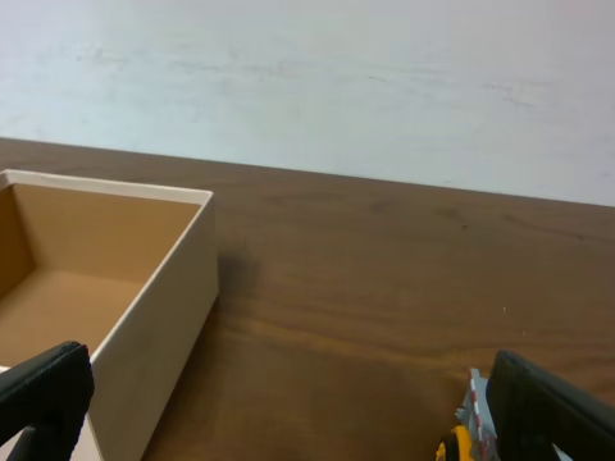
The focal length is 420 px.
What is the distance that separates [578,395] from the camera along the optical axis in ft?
0.235

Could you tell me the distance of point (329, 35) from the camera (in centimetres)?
50.9

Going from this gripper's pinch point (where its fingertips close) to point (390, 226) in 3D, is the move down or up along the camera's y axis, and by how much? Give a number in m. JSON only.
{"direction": "up", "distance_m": 0.040}

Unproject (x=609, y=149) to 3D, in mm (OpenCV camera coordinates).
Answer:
(379, -102, 542)

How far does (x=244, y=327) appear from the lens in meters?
0.340

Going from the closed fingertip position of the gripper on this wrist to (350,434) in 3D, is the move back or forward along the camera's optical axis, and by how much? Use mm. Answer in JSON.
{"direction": "forward", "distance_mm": 171}

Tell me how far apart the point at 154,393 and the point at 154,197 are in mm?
143

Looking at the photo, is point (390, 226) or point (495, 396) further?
point (390, 226)

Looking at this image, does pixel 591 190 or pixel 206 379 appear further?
pixel 591 190

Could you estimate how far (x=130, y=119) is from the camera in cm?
61.1

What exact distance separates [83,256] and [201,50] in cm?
32.3

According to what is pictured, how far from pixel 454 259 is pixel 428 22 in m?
0.278

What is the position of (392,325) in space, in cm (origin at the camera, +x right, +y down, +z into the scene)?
(7.1, 8.0, 35.4)

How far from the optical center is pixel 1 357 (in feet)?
0.958

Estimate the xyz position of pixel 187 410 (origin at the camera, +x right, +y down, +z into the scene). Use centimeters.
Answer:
(-8.0, 12.0, 27.2)

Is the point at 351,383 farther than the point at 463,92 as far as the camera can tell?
No

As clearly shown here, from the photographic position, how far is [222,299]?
14.48 inches

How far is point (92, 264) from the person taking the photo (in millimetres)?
365

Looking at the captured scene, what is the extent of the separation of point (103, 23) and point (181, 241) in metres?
0.446

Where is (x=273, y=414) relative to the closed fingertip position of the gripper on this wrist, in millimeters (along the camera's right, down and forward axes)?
(-17, 87, 179)

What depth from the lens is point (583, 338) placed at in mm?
357

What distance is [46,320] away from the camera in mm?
325

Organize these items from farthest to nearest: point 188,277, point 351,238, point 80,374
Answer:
point 351,238 → point 188,277 → point 80,374

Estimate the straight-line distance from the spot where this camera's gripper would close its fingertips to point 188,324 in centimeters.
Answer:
21.6

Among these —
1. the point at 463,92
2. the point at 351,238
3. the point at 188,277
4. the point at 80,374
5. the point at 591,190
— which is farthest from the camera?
the point at 591,190

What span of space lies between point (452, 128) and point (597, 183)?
20.6cm

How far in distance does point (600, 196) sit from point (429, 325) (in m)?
0.384
